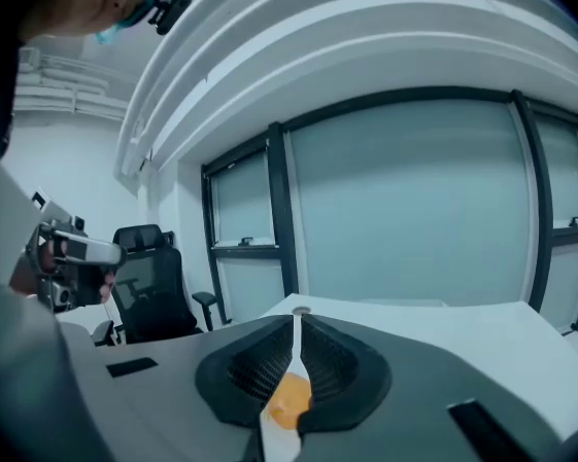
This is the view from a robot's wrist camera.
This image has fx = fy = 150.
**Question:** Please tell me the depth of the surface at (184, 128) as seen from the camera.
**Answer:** 1.19 m

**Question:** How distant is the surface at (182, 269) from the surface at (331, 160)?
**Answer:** 1.62 m

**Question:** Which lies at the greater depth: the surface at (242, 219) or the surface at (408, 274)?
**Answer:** the surface at (242, 219)

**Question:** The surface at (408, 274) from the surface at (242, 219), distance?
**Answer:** 1.36 m

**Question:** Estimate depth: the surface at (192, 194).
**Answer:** 1.52 m

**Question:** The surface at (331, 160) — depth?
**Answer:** 0.96 m

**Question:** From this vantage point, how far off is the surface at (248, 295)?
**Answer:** 1.42 m

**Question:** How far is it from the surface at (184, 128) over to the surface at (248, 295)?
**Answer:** 1.72 m

